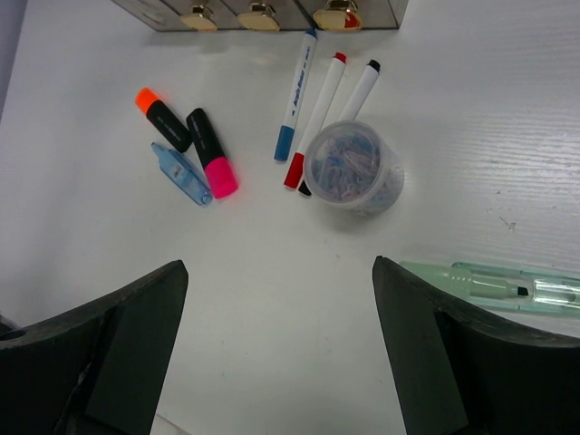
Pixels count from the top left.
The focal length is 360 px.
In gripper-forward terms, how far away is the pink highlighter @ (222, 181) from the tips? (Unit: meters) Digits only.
0.165

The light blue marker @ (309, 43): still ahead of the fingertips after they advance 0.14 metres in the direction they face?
yes

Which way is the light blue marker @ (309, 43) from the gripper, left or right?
right

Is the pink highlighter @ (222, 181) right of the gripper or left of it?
left

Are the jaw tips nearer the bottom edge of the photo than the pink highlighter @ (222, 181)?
yes

